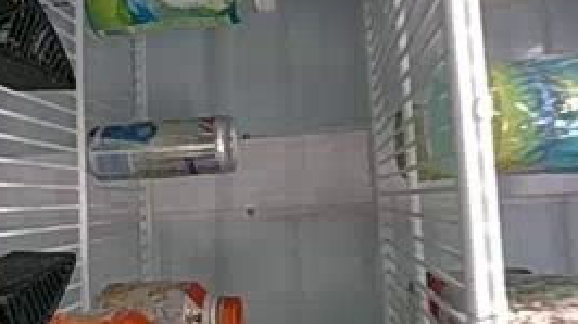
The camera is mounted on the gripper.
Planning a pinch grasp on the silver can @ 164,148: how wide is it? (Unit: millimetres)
It's about 49 mm across.

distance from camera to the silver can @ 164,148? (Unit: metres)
0.415 m, roughly.

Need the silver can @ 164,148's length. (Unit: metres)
Around 0.134 m, longest side.

